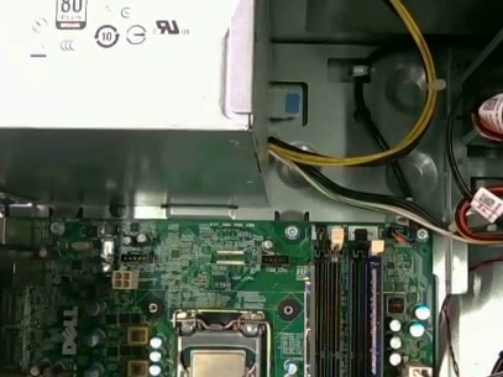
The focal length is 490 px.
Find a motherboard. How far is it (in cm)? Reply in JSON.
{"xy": [173, 340], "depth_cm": 26.9}
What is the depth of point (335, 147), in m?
0.29
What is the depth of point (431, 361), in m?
0.27
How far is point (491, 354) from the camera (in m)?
0.28
